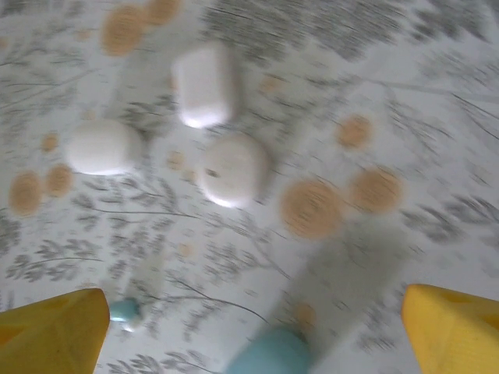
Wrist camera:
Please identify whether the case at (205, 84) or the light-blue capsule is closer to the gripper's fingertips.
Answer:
the light-blue capsule
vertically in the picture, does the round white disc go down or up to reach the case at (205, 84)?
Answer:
up
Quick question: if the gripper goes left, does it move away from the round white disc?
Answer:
no
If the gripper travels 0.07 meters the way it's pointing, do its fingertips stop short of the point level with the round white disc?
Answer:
yes
